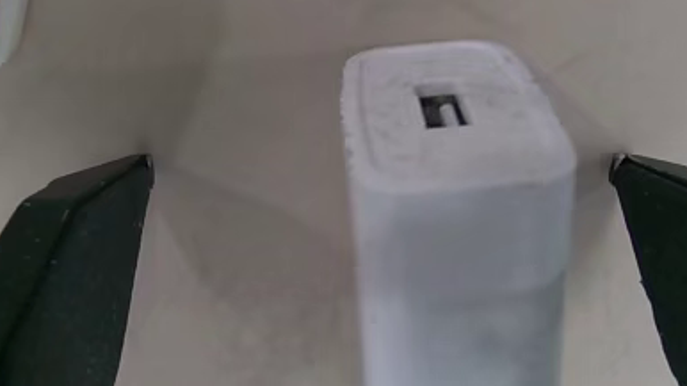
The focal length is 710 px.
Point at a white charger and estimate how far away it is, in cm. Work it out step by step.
Pixel: (460, 150)
Edge pixels: (358, 282), (566, 264)
Apparent size = sqrt((566 - 358)**2 + (282 - 264)**2) = 209 px
True size ~ 2.3 cm
Depth = focal length * true size / apparent size = 710 * 2.3 / 209 = 7.8 cm
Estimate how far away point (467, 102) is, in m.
0.082
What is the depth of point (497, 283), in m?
0.075
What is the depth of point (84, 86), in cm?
9.6
